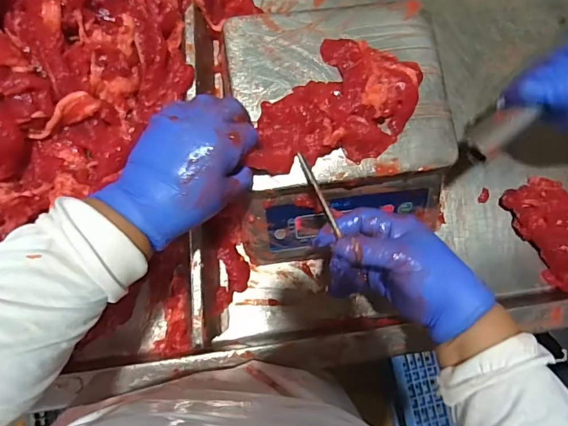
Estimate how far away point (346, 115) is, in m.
0.40
